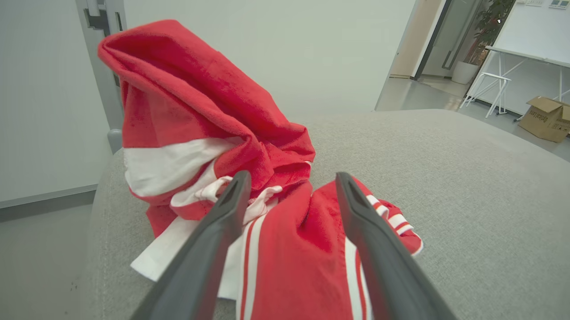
straight-line distance the clothing @ 200,134 to point 56,248 - 647 mm
viewer distance to the clothing @ 200,134 - 157 mm
true distance point 435,16 to point 164,168 - 4149 mm
viewer distance to point 433,55 - 3401 mm
